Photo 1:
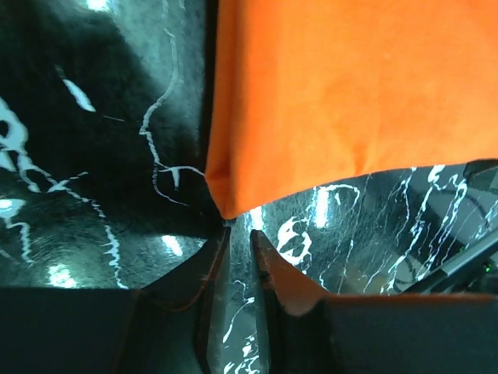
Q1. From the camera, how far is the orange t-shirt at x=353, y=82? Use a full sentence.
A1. Judging by eye, the orange t-shirt at x=353, y=82 is 123mm from the camera.

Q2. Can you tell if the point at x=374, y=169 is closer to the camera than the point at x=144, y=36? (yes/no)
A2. no

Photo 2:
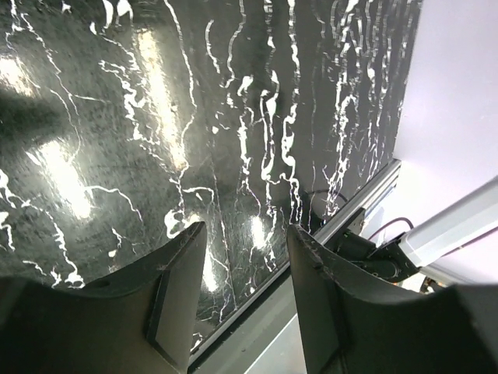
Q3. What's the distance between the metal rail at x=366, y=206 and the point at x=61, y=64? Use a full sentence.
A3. The real-world distance between the metal rail at x=366, y=206 and the point at x=61, y=64 is approximately 627mm.

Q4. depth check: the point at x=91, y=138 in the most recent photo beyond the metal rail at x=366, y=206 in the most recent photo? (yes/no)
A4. no

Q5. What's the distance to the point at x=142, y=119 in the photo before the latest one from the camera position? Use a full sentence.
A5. The point at x=142, y=119 in the photo before the latest one sits 103mm from the camera.

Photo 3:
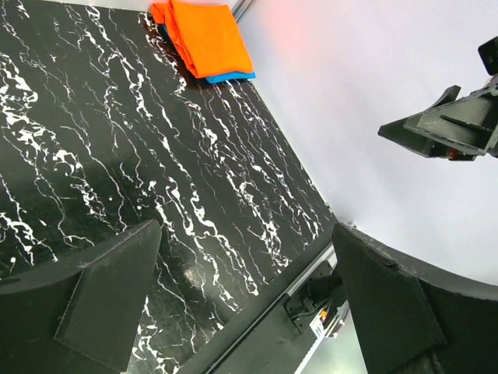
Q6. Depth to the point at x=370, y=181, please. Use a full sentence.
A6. In camera coordinates, the point at x=370, y=181 has a depth of 852mm.

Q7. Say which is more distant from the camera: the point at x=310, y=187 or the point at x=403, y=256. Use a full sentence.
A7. Comparing how far the point at x=310, y=187 and the point at x=403, y=256 are from the camera, the farther is the point at x=310, y=187.

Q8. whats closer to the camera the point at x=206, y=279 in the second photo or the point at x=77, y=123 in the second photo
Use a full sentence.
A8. Comparing the point at x=206, y=279 in the second photo and the point at x=77, y=123 in the second photo, the smaller distance from the camera belongs to the point at x=77, y=123 in the second photo.

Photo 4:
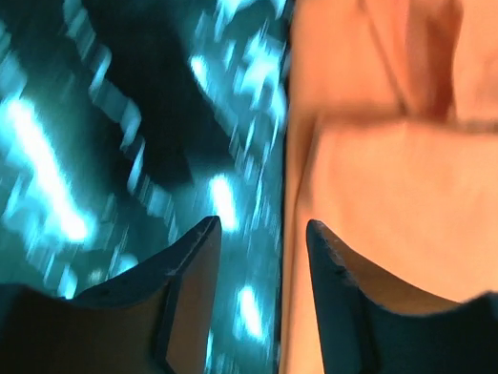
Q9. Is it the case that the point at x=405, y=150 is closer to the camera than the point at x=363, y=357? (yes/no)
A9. no

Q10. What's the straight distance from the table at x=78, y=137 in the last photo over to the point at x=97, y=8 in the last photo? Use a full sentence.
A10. The Euclidean distance from the table at x=78, y=137 in the last photo to the point at x=97, y=8 in the last photo measures 47mm.

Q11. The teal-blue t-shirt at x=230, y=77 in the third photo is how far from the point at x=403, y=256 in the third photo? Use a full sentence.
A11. The teal-blue t-shirt at x=230, y=77 in the third photo lies at a distance from the point at x=403, y=256 in the third photo of about 801mm.

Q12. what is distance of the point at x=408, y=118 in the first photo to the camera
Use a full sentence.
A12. From where the picture was taken, the point at x=408, y=118 in the first photo is about 144mm away.

